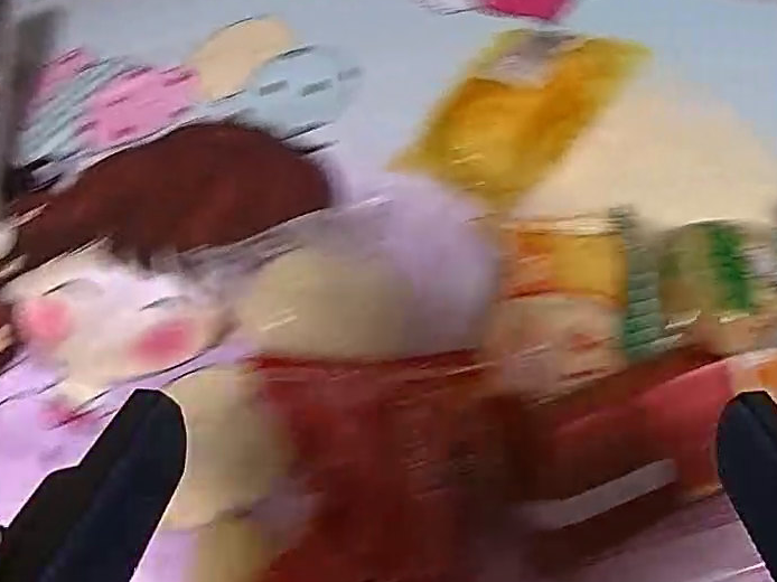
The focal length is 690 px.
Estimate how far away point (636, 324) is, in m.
0.224
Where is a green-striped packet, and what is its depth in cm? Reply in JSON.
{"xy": [696, 279], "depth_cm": 22.6}
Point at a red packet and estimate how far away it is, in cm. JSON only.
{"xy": [383, 457], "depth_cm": 17.2}
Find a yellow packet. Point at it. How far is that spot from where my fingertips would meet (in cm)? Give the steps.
Where the fingertips would meet: at (444, 387), depth ≈ 13.1 cm
Yellow packet: at (521, 110), depth ≈ 26.5 cm
Forward = object depth - fingertip depth = 26.5 - 13.1 = 13.4 cm
Right of the fingertips ≈ 2.9 cm
Down from the fingertips ≈ -7.3 cm
Total distance = sqrt(forward^2 + right^2 + down^2) = sqrt(13.4^2 + 2.9^2 + (-7.3)^2) = 15.5 cm
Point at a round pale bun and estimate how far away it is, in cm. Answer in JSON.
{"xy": [316, 294], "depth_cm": 21.3}
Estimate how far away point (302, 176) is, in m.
0.299
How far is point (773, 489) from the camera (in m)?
0.086
